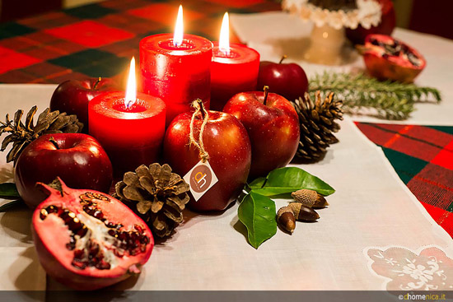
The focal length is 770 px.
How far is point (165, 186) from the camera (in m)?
0.66
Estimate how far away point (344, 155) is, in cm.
84.5
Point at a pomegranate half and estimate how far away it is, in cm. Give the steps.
Location: (88, 238)
Opposite edges: (33, 213), (144, 262)
Apparent size = sqrt((144 - 33)**2 + (262 - 213)**2) = 121 px
True size ~ 9.3 cm
Distance = focal length * true size / apparent size = 770 * 9.3 / 121 = 59.2 cm
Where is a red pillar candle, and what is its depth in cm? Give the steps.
Location: (128, 126)
Opposite edges: (132, 58), (137, 166)
Apparent size = sqrt((137 - 132)**2 + (166 - 58)**2) = 108 px
True size ~ 9.7 cm
Distance = focal length * true size / apparent size = 770 * 9.7 / 108 = 69.2 cm
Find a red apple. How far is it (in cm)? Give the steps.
Location: (219, 152)
Opposite edges: (187, 113), (235, 198)
Apparent size = sqrt((235 - 187)**2 + (198 - 113)**2) = 98 px
True size ~ 8.8 cm
Distance = focal length * true size / apparent size = 770 * 8.8 / 98 = 69.1 cm
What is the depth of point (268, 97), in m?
0.76
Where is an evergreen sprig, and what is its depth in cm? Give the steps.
Location: (373, 93)
Opposite edges: (310, 83), (439, 101)
Apparent size = sqrt((439 - 310)**2 + (101 - 83)**2) = 130 px
True size ~ 16.8 cm
Distance = focal length * true size / apparent size = 770 * 16.8 / 130 = 99.5 cm
